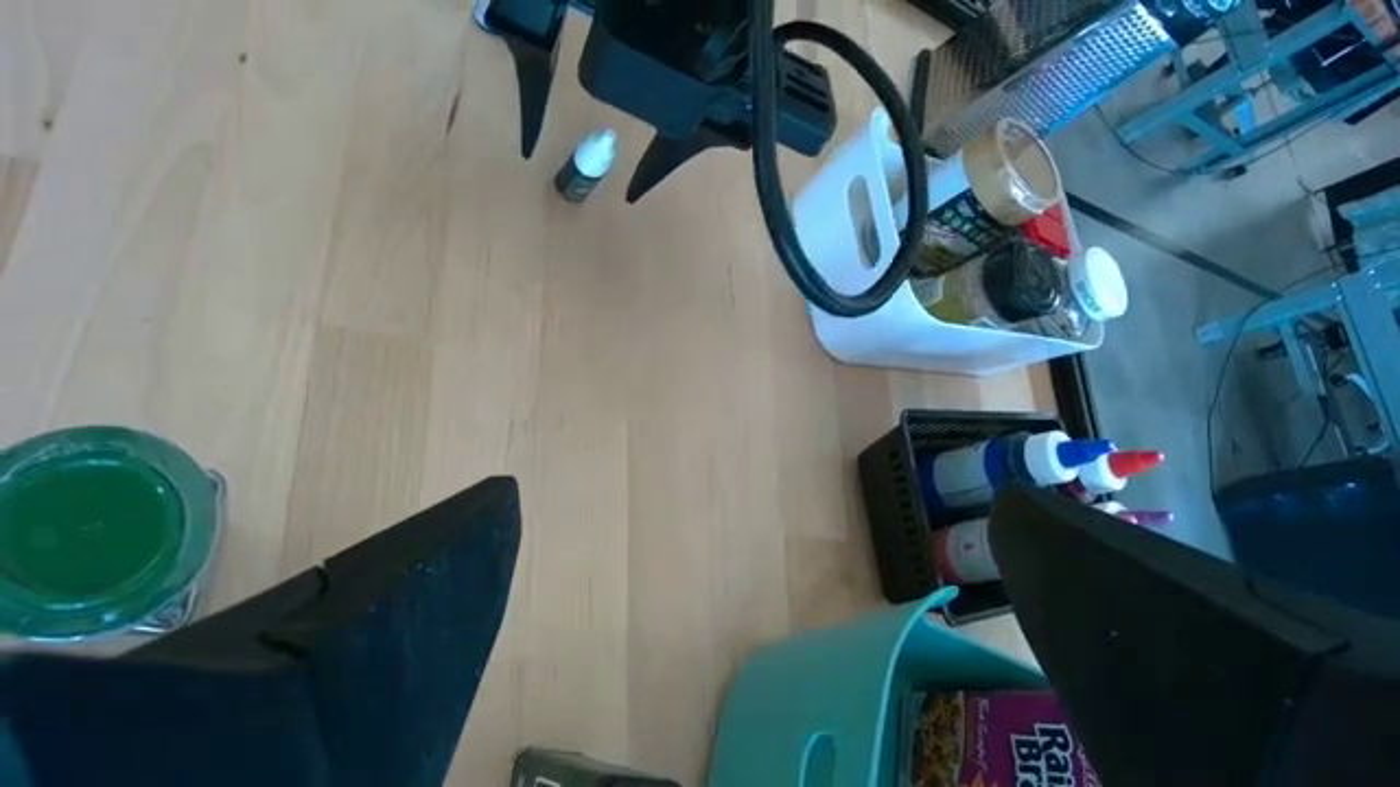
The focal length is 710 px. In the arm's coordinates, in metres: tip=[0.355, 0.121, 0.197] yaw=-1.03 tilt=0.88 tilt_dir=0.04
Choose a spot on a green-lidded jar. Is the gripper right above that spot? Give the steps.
Green-lidded jar: at (110, 499)
Going straight down, the gripper lands at: (451, 611)
Gap right in the image: about -0.097 m
Gap up in the image: about 0.011 m
Image right, in the arm's axes = (cos(yaw), sin(yaw)) = (cos(-1.03), sin(-1.03)) = (0.515, -0.857)
Image up, in the arm's axes = (-sin(yaw), cos(yaw)) = (0.857, 0.515)
Move = gap right * image right + gap up * image up = -0.097 * (0.515, -0.857) + 0.011 * (0.857, 0.515) = (-0.041, 0.089) m
Goal = tip + move = (0.355, 0.121) + (-0.041, 0.089) = (0.314, 0.210) m
Distance to move = sqrt((-0.041)^2 + 0.089^2) = 0.098 m
Lined up (within 0.02 m)? 0.098 >= 0.02, so no
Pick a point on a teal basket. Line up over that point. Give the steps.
Teal basket: at (814, 702)
Going straight down, the gripper lands at: (451, 611)
Gap right in the image: about 0.120 m
Gap up in the image: about -0.033 m
Image right, in the arm's axes = (cos(yaw), sin(yaw)) = (cos(-1.03), sin(-1.03)) = (0.515, -0.857)
Image up, in the arm's axes = (-sin(yaw), cos(yaw)) = (0.857, 0.515)
Move = gap right * image right + gap up * image up = 0.120 * (0.515, -0.857) + (-0.033) * (0.857, 0.515) = (0.034, -0.120) m
Goal = tip + move = (0.355, 0.121) + (0.034, -0.120) = (0.389, 0.001) m
Distance to move = sqrt(0.034^2 + (-0.120)^2) = 0.125 m
Already lined up (within 0.02 m)? 0.125 >= 0.02, so no
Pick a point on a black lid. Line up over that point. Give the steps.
Black lid: at (1018, 269)
Going straight down, the gripper lands at: (451, 611)
Gap right in the image: about 0.254 m
Gap up in the image: about 0.181 m
Image right, in the arm's axes = (cos(yaw), sin(yaw)) = (cos(-1.03), sin(-1.03)) = (0.515, -0.857)
Image up, in the arm's axes = (-sin(yaw), cos(yaw)) = (0.857, 0.515)
Move = gap right * image right + gap up * image up = 0.254 * (0.515, -0.857) + 0.181 * (0.857, 0.515) = (0.286, -0.124) m
Goal = tip + move = (0.355, 0.121) + (0.286, -0.124) = (0.641, -0.003) m
Distance to move = sqrt(0.286^2 + (-0.124)^2) = 0.312 m
Already lined up (within 0.02 m)? 0.312 >= 0.02, so no
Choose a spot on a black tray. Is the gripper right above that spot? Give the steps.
Black tray: at (935, 429)
Going straight down, the gripper lands at: (451, 611)
Gap right in the image: about 0.252 m
Gap up in the image: about 0.110 m
Image right, in the arm's axes = (cos(yaw), sin(yaw)) = (cos(-1.03), sin(-1.03)) = (0.515, -0.857)
Image up, in the arm's axes = (-sin(yaw), cos(yaw)) = (0.857, 0.515)
Move = gap right * image right + gap up * image up = 0.252 * (0.515, -0.857) + 0.110 * (0.857, 0.515) = (0.224, -0.159) m
Goal = tip + move = (0.355, 0.121) + (0.224, -0.159) = (0.579, -0.038) m
Distance to move = sqrt(0.224^2 + (-0.159)^2) = 0.275 m
Lined up (within 0.02 m)? 0.275 >= 0.02, so no
